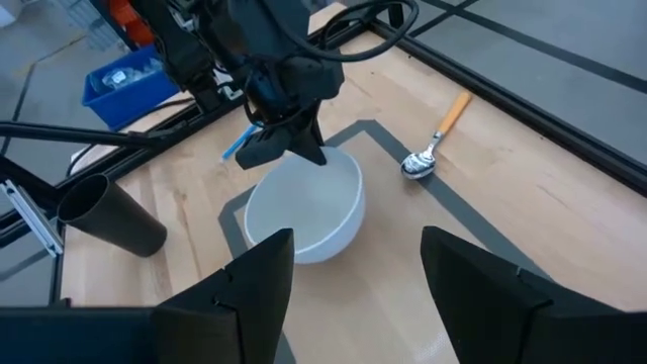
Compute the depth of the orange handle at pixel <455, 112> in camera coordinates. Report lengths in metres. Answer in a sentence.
Relative to the camera, the orange handle at pixel <455, 112> sits at a depth of 0.491 m.

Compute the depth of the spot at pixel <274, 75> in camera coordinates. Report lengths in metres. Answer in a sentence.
Relative to the camera, the spot at pixel <274, 75> sits at a depth of 0.329 m.

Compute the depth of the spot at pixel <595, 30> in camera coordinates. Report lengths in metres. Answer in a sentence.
Relative to the camera, the spot at pixel <595, 30> sits at a depth of 1.666 m.

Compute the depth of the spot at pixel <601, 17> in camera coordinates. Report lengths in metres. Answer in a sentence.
Relative to the camera, the spot at pixel <601, 17> sits at a depth of 1.702 m.

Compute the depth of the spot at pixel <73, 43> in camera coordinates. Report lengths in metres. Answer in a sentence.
Relative to the camera, the spot at pixel <73, 43> sits at a depth of 3.788 m.

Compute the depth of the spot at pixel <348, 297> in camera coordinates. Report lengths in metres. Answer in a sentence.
Relative to the camera, the spot at pixel <348, 297> sits at a depth of 0.381 m.

